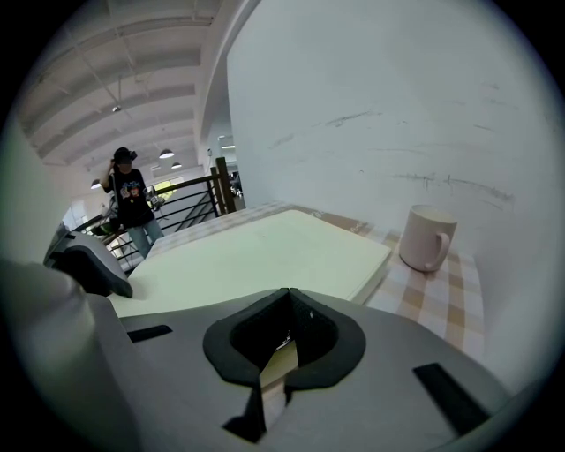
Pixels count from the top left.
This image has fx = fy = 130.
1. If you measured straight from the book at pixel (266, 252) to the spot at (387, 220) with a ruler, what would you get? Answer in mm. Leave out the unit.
312
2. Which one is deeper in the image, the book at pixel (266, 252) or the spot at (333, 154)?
spot at (333, 154)
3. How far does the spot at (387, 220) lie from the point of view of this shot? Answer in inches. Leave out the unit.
11.6
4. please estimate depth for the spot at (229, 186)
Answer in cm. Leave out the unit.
215.8
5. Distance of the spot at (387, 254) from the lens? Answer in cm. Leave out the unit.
14.4
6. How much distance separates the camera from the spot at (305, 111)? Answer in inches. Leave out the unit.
14.7
